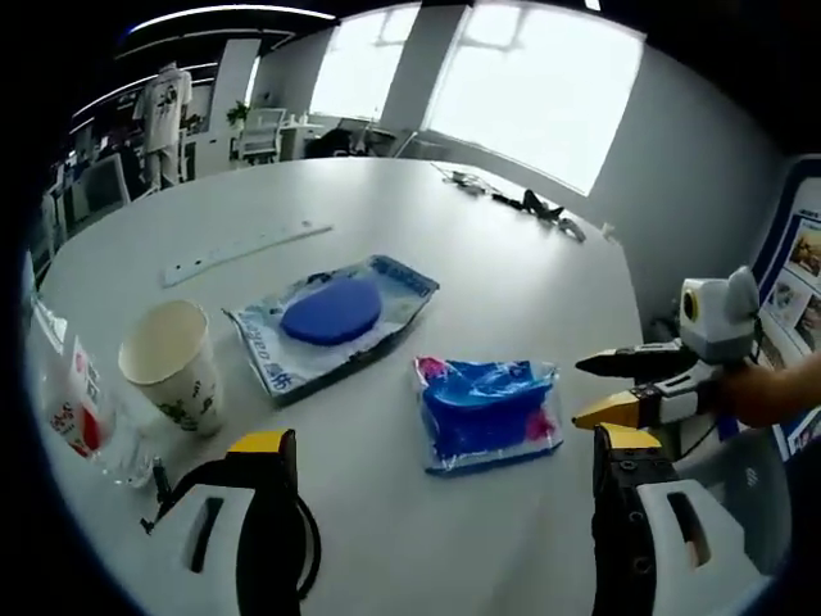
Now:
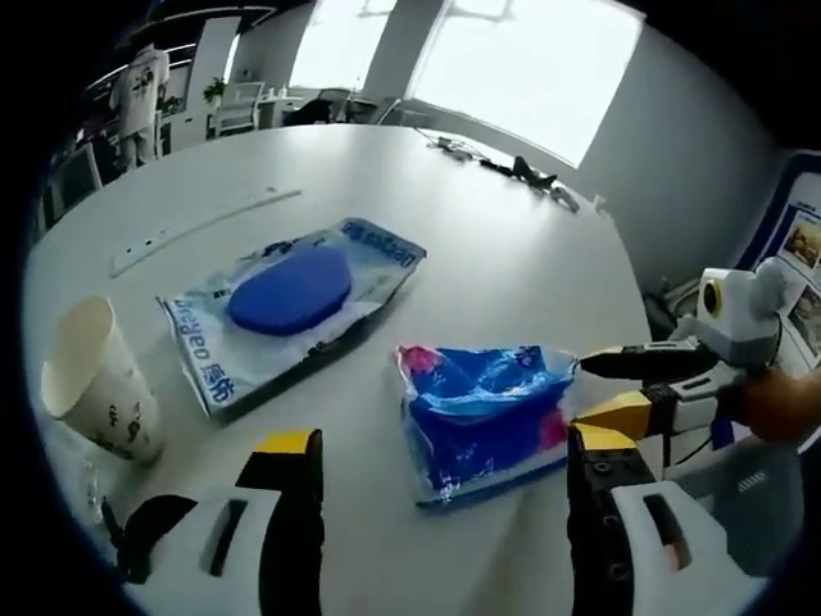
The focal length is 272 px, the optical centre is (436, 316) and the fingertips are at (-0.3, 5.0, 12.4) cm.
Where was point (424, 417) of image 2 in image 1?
[434, 404]
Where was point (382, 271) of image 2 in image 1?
[404, 300]
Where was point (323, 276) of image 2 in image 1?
[358, 302]
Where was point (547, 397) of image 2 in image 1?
[530, 398]
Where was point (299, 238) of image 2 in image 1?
[336, 270]
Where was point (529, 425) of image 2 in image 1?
[516, 420]
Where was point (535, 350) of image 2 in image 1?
[525, 364]
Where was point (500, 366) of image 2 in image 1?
[495, 375]
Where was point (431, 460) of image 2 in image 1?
[438, 437]
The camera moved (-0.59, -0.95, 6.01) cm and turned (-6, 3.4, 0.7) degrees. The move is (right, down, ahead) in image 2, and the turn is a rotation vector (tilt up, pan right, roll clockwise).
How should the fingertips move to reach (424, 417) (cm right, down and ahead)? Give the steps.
In image 1: (434, 404)
Lens distortion: small
With the camera's turn undone = (434, 404) rotated by (6, -3.4, -0.7) degrees = (419, 374)
Shift in y = 374 - 417 = -43 px
Pixels from centre = 374 - 316 = 58 px
Depth = (focal length * move down - pixels from centre * move ahead) / shift = (272 * (-0.95) - 58 * 6.01) / (-43) = (-258.4 - 348.58) / (-43) = -606.98 / (-43) = 14.1 cm
Right of the camera ~ -0.6 cm
Down from the camera ~ 5.5 cm
From the fingertips = (right, down, depth) - fingertips = (-0.6, 5.5, 14.1) - (-0.3, 5.0, 12.4) = (-0.3, 0.5, 1.7) cm
If I closed now, would that point be between the fingertips? no
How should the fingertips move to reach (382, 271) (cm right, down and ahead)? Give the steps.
In image 1: (404, 300)
Lens distortion: small
With the camera's turn undone = (404, 300) rotated by (6, -3.4, -0.7) degrees = (387, 271)
Shift in x = 387 - 382 = 5 px, too small to triangulate
Depth by eye ~ 22.9 cm
Right of the camera = (x - centre x) * depth / focal length = (382 - 436) * 22.9 / 272 = -4.5 cm
Down from the camera = (y - centre y) * depth / focal length = (271 - 316) * 22.9 / 272 = -3.8 cm
From the fingertips = (right, down, depth) - fingertips = (-4.5, -3.8, 22.9) - (-0.3, 5.0, 12.4) = (-4.2, -8.8, 10.5) cm
If I closed now, would that point be between the fingertips? no
